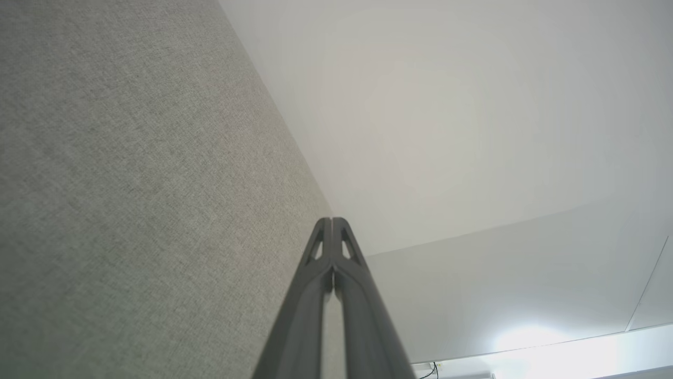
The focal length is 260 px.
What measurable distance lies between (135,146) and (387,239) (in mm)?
748

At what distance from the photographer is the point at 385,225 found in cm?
79.1

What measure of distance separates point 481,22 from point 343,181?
0.452 m

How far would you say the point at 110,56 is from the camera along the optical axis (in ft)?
0.512

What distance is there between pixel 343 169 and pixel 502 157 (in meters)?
0.412

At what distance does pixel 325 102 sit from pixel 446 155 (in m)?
0.333

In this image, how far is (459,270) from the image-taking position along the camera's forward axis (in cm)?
89.9

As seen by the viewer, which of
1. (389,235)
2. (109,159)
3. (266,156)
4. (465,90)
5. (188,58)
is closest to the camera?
(109,159)

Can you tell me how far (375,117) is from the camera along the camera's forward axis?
23.71 inches

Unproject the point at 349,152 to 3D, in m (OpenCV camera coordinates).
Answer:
(0.025, -0.119, 0.654)

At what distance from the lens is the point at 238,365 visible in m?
0.179

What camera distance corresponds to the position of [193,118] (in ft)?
0.681

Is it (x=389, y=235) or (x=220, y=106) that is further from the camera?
(x=389, y=235)

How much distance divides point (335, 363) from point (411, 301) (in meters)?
0.808

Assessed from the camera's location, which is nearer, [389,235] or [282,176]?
[282,176]

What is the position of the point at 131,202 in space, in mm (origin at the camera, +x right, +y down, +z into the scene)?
(-121, 2, 143)

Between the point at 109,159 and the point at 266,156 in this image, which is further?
the point at 266,156

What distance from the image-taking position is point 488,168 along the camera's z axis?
67.5 centimetres

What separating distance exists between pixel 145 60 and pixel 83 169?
0.104 metres

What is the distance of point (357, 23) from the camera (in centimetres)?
49.7

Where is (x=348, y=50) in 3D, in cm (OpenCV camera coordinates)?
(1.7, -30.8, 52.4)

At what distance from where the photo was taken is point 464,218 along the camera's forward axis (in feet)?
2.542

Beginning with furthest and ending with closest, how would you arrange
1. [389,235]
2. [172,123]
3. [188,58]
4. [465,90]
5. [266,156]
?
[389,235] > [465,90] > [266,156] > [188,58] > [172,123]
